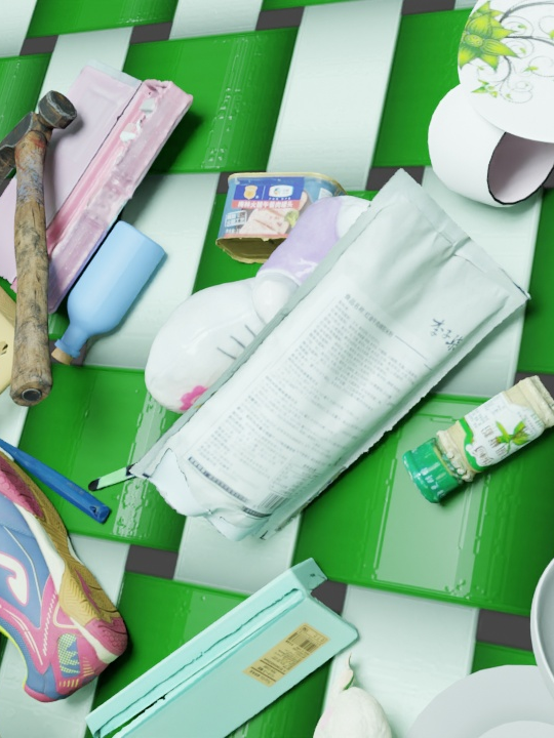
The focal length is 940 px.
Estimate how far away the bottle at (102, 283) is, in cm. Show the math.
Edge pixels: (144, 234), (58, 361)
Actual size ≈ 13.3 cm
Apparent size = sqrt((144 - 58)^2 + (361 - 234)^2) = 153 px
Depth = focal length * actual size / apparent size = 940 * 13.3 / 153 = 81.7 cm
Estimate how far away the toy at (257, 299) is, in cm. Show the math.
Edge pixels: (340, 196), (157, 402)
Actual size ≈ 20.2 cm
Apparent size = sqrt((340 - 157)^2 + (402 - 196)^2) = 276 px
Depth = focal length * actual size / apparent size = 940 * 20.2 / 276 = 68.8 cm
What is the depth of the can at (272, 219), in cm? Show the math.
Edge pixels: (226, 192), (345, 192)
Actual size ≈ 9.6 cm
Apparent size = 345 - 226 = 119 px
Depth = focal length * actual size / apparent size = 940 * 9.6 / 119 = 75.8 cm
